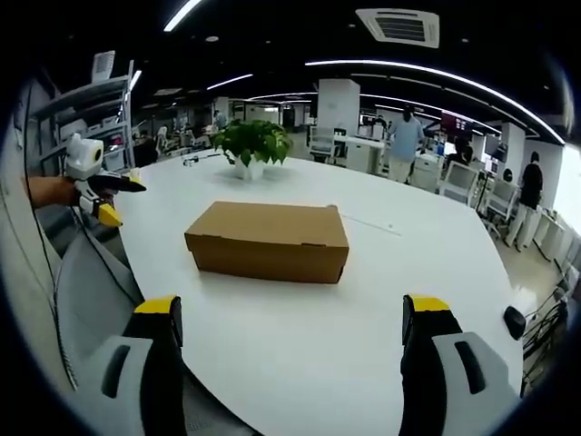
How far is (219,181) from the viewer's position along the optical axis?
0.88 meters

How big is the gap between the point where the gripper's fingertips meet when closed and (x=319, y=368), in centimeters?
17.8

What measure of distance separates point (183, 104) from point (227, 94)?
157.3 centimetres

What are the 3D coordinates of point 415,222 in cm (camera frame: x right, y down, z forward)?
(43.5, 2.6, 57.2)

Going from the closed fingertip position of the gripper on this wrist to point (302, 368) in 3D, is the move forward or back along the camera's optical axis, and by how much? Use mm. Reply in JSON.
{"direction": "forward", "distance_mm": 76}

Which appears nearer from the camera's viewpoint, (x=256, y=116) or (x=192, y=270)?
(x=192, y=270)

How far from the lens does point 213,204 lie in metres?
0.43

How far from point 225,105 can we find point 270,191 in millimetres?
6286

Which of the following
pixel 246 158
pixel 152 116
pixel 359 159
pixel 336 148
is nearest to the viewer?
pixel 246 158

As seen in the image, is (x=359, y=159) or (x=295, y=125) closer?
(x=359, y=159)

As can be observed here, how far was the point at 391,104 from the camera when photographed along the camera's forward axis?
4.88 meters

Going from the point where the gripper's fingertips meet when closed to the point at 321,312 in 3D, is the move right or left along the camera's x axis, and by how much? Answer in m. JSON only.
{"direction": "right", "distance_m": 0.040}

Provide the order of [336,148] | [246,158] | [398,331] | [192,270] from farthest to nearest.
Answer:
[336,148] > [246,158] > [192,270] > [398,331]

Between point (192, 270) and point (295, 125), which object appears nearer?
point (192, 270)

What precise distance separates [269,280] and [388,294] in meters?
0.24

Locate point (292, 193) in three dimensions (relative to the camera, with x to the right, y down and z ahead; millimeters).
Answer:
(5, -86, 755)

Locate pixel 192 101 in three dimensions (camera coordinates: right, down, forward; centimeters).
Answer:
(-336.6, -384.5, 501.4)

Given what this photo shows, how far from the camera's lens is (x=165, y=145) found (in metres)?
4.63

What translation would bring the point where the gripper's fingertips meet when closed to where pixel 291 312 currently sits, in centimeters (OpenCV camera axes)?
(-1.1, 10.9, 16.4)

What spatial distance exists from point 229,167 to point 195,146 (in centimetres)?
465.5

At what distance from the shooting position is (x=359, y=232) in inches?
20.15

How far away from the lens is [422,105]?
4167 mm

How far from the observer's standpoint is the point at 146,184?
2.878 ft

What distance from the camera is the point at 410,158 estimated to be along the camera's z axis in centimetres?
229.2

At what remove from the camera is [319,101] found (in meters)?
5.24

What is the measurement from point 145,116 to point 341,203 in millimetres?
6778

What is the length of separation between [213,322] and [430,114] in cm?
671.6
